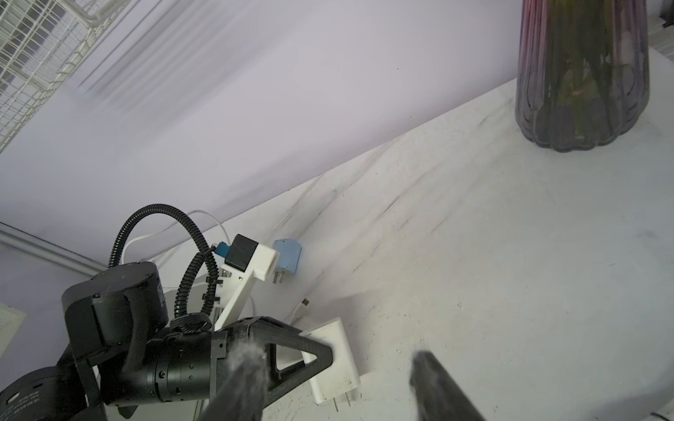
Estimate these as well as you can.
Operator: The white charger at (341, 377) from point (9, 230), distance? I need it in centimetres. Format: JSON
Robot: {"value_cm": 83.0}
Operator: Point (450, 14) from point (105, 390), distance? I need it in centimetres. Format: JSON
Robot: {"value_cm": 49.1}
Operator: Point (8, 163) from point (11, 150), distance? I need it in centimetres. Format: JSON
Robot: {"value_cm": 4.0}
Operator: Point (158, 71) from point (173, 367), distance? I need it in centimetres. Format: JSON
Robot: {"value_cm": 36.3}
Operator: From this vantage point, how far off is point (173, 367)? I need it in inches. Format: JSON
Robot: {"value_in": 9.0}
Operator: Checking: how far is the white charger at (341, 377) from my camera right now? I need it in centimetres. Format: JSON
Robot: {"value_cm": 27.4}
